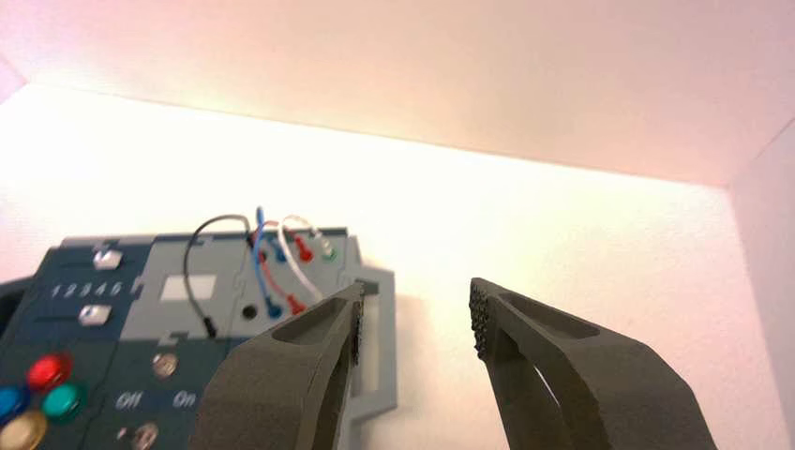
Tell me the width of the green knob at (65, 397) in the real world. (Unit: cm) 2.7 cm
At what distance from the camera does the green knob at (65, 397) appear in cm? 31.6 cm
